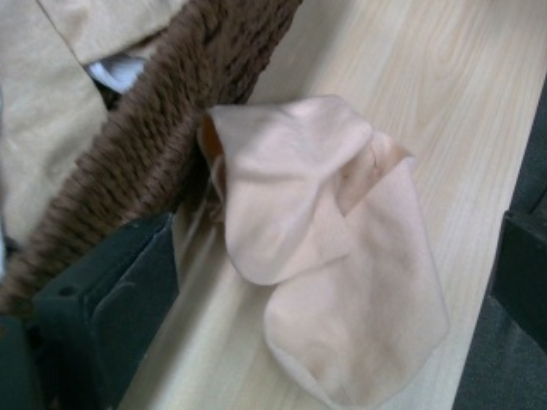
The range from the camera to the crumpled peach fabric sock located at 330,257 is 19 cm.
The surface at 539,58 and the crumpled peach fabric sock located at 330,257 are 21 cm apart.
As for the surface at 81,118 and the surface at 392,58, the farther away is the surface at 392,58.
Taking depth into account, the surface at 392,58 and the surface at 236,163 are 14 cm apart.
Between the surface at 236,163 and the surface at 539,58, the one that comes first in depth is the surface at 236,163.
